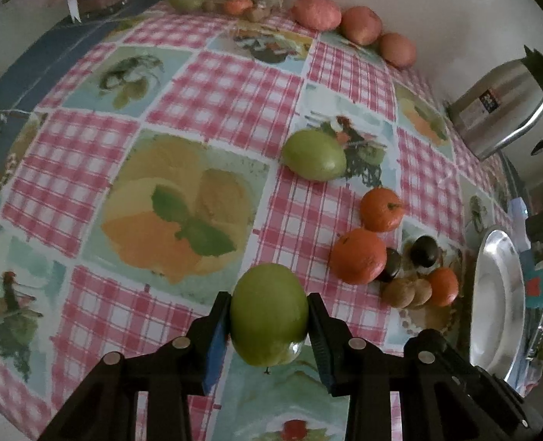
Input: Which one's further back, the spot at pixel (303,112) or the spot at pixel (134,174)?
(A) the spot at pixel (134,174)
(B) the spot at pixel (303,112)
Output: (B)
Input: Check: the spot at pixel (286,46) nearer than 100 mm to camera?
(A) Yes
(B) No
Output: (B)
Input: Estimate how far from the lens the spot at pixel (284,88) is.
(A) 223 mm
(B) 97 mm
(C) 147 mm
(D) 64 mm
Output: (A)
